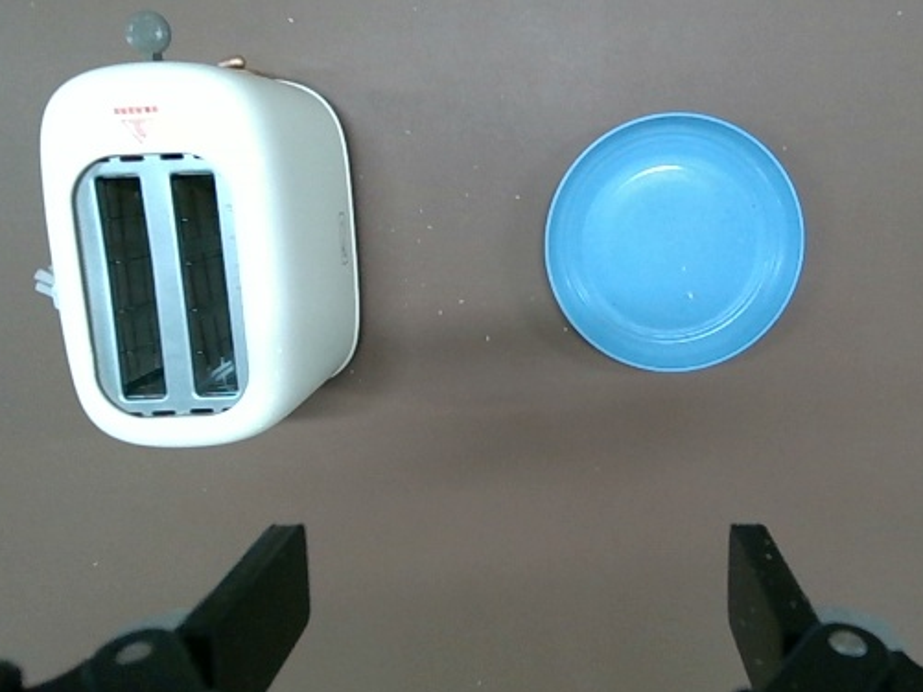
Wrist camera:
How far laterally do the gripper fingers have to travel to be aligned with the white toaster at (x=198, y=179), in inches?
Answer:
8.0 in to the left
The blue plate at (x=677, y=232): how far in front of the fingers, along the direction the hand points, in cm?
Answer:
Roughly 40.2 cm
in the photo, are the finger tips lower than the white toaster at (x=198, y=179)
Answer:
Yep
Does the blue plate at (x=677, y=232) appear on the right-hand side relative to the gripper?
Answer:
Yep
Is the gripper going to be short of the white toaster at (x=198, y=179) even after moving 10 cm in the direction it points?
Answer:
Yep
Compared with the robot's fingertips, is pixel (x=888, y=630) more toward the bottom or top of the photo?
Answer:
Bottom
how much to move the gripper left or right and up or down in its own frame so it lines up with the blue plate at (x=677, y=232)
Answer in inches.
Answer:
3.8 in to the right, then 2.2 in up
